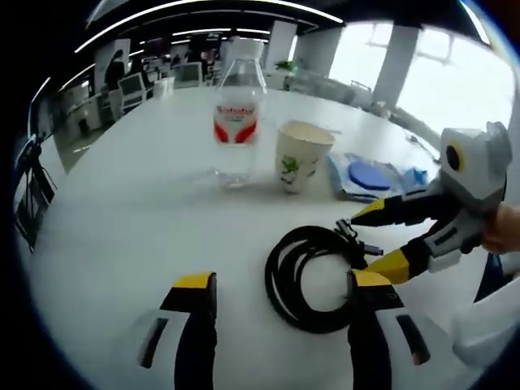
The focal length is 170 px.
width of the paper cup in scene (inches): 2
the paper cup depth (inches): 7
